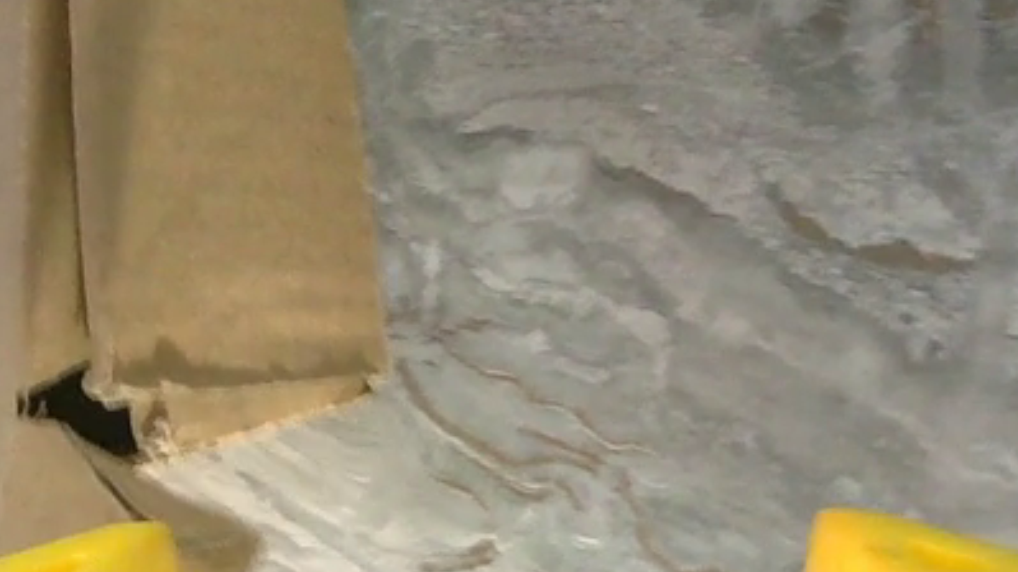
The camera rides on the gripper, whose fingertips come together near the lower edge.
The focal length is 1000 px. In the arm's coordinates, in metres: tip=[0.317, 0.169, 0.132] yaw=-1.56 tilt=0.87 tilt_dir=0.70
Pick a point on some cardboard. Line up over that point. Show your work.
Cardboard: at (85, 154)
Spot straight below the gripper: (869, 465)
Error right in the image ≈ -0.065 m
Error up in the image ≈ 0.049 m
Image right, in the arm's axes = (cos(yaw), sin(yaw)) = (cos(-1.56), sin(-1.56)) = (0.011, -1.000)
Image up, in the arm's axes = (-sin(yaw), cos(yaw)) = (1.000, 0.011)
Move = error right * image right + error up * image up = -0.065 * (0.011, -1.000) + 0.049 * (1.000, 0.011) = (0.048, 0.066) m
Target = tip + move = (0.317, 0.169) + (0.048, 0.066) = (0.365, 0.235) m
Distance to move = sqrt(0.048^2 + 0.066^2) = 0.082 m
Lined up before the move (within 0.02 m)? 0.082 >= 0.02, so no
